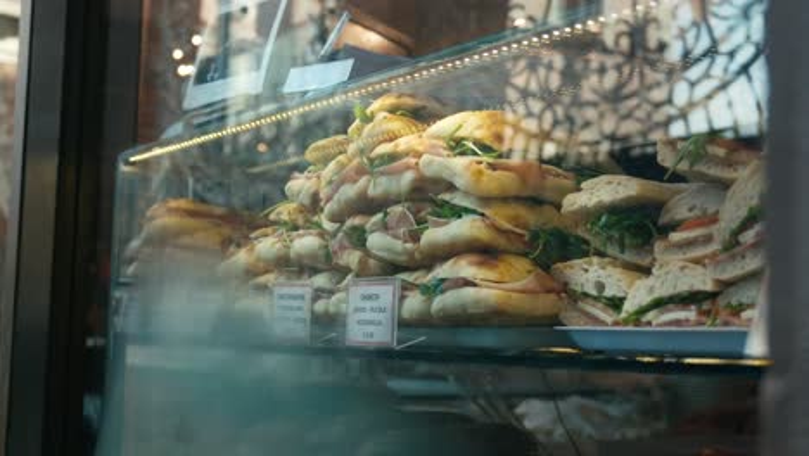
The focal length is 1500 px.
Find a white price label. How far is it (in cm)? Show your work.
Location: (372, 311)
Edge pixels: (367, 346), (377, 278)
Size in the image = √((377 − 367)² + (346 − 278)²) = 69 px
True size ≈ 7.1 cm
Depth = focal length × true size / size in the image = 1500 × 7.1 / 69 = 154.3 cm
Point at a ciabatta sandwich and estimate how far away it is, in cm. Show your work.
Location: (484, 225)
Edge pixels: (424, 232), (564, 218)
Size in the image = √((564 − 424)² + (232 − 218)²) = 141 px
True size ≈ 14.3 cm
Depth = focal length × true size / size in the image = 1500 × 14.3 / 141 = 152.1 cm
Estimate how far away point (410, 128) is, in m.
1.649
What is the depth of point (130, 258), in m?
1.896
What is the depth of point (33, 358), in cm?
180.4
